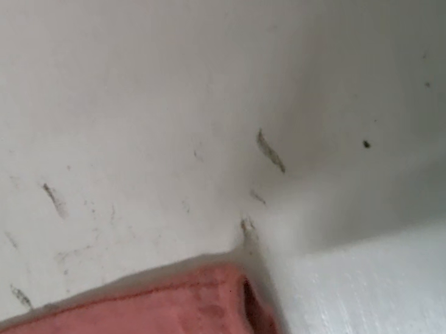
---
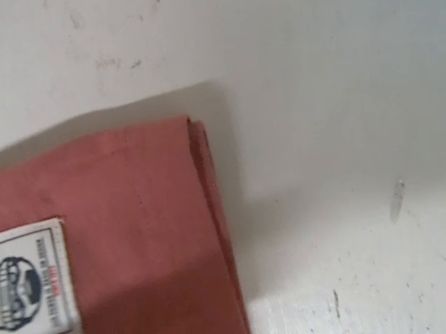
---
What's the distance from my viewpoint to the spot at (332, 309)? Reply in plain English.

From the lens, the spot at (332, 309) is about 0.156 m away.

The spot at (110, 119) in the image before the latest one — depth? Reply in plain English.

The distance from the camera to the spot at (110, 119) in the image before the latest one is 0.122 m.

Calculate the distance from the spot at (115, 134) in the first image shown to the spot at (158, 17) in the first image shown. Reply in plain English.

From the spot at (115, 134) in the first image shown to the spot at (158, 17) in the first image shown it is 0.034 m.

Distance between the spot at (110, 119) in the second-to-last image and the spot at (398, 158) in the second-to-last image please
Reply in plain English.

Straight-line distance, the spot at (110, 119) in the second-to-last image to the spot at (398, 158) in the second-to-last image: 0.082 m.

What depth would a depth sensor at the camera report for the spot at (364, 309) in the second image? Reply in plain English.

The distance from the camera to the spot at (364, 309) in the second image is 0.156 m.

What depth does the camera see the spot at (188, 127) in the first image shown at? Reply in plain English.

Looking through the camera, the spot at (188, 127) in the first image shown is about 0.118 m away.

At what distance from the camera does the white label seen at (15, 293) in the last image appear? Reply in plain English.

Along the camera's viewing axis, the white label seen at (15, 293) in the last image is 0.147 m out.

